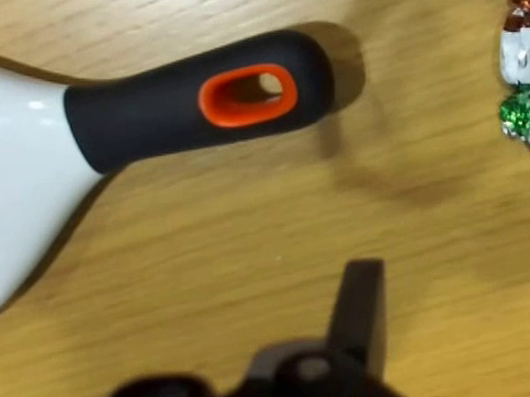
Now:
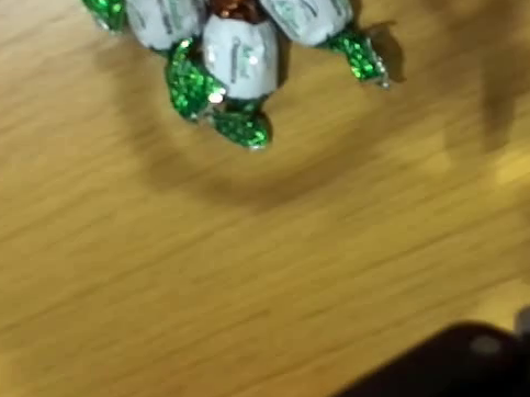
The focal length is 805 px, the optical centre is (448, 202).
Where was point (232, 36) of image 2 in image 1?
out of view
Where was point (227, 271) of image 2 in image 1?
[529, 307]
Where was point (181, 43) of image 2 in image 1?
out of view
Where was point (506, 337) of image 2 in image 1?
on the gripper
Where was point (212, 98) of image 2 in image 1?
out of view
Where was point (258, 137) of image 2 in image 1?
out of view
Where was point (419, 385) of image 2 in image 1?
on the gripper
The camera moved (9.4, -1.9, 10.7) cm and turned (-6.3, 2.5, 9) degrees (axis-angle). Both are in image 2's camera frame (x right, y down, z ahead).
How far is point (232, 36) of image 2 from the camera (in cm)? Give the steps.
Match in image 1: out of view, so can't triangulate
Depth: about 21.1 cm
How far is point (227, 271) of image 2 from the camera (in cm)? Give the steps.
Match in image 1: (529, 307)
Lens distortion: small
Without the rotation = (529, 307) rotated by (6.3, -2.5, -9) degrees = (502, 207)
Parallax in x = 502 - 227 = 275 px
Pixels from centre = 502 - 448 = 54 px
Depth = (focal length * move right - pixels from centre * move ahead) / parallax = (805 * 9.4 - 54 * 10.7) / 275 = (7567 - 577.8) / 275 = 6989.2 / 275 = 25.4 cm
